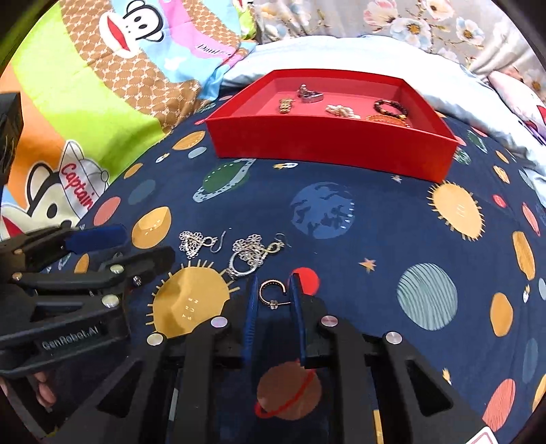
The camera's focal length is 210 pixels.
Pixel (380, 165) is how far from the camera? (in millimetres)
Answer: 168 mm
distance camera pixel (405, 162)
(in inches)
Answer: 6.1 in
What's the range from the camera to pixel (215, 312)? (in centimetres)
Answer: 12.3 cm
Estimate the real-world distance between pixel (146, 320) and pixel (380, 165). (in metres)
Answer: 0.230 m
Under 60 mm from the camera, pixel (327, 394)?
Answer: no
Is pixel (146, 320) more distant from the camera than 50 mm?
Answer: yes
